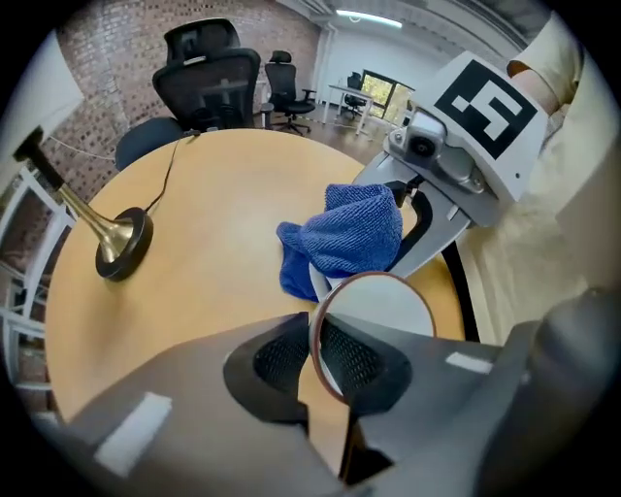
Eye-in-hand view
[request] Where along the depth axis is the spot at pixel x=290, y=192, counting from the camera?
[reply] 24 cm
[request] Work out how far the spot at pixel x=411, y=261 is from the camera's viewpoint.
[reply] 10 cm
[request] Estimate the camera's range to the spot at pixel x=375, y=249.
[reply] 9 cm
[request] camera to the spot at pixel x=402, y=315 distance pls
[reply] 10 cm
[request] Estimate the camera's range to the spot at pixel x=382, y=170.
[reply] 10 cm
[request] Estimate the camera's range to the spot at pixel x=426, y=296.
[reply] 18 cm
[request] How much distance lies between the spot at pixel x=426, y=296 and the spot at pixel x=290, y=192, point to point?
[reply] 28 cm
